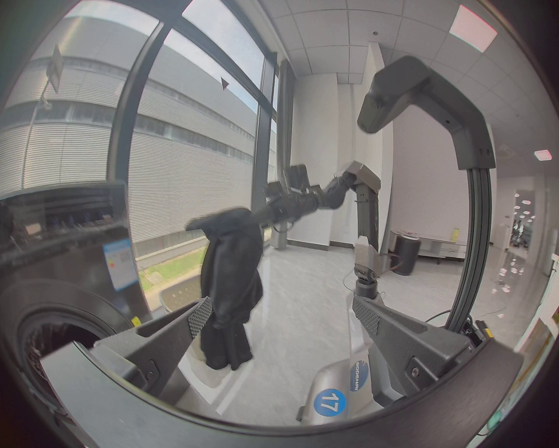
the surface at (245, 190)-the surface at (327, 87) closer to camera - the surface at (245, 190)
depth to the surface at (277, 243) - 2.19 m
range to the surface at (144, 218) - 0.65 m
